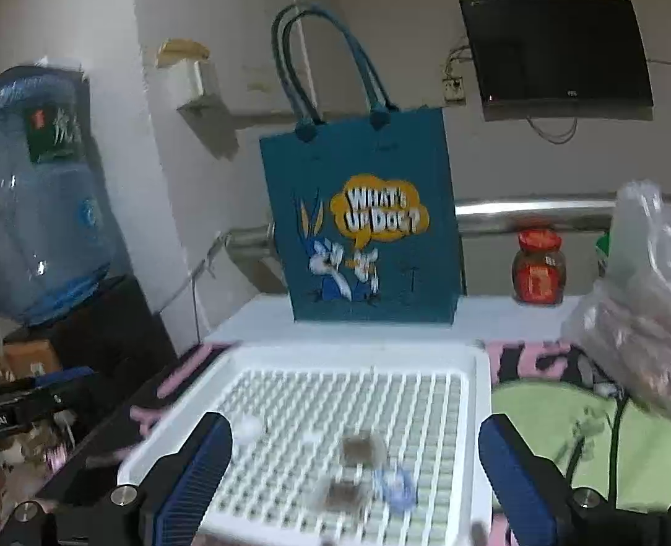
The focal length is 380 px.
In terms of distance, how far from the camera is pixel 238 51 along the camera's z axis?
2.472 ft

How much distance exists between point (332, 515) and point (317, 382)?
0.182 metres

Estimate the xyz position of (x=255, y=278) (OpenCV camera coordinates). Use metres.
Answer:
(-0.172, 0.010, 0.805)

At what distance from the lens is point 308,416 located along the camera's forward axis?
0.357 m

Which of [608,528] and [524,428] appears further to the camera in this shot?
[524,428]

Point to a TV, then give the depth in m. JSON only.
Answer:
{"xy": [554, 51], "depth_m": 1.129}

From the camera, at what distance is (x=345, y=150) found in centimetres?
50.8

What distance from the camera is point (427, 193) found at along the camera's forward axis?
475 millimetres

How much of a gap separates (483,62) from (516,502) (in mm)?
1601

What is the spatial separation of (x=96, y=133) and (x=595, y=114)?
167.4 cm

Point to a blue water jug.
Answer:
(31, 197)

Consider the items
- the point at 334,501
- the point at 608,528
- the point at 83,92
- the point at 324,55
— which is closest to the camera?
the point at 608,528

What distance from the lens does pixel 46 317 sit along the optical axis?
1.550 ft

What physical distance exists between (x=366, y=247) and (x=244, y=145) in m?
0.421

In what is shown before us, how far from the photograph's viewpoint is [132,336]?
1.950ft

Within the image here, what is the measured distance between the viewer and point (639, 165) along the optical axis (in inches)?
46.67

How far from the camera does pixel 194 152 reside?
0.642m

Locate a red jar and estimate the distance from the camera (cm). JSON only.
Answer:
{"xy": [538, 266], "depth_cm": 47.5}

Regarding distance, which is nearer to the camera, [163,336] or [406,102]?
[163,336]

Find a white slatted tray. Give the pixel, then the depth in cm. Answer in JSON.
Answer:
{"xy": [477, 395], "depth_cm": 30.1}

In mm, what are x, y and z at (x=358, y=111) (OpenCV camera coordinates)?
(86, -668, 1466)
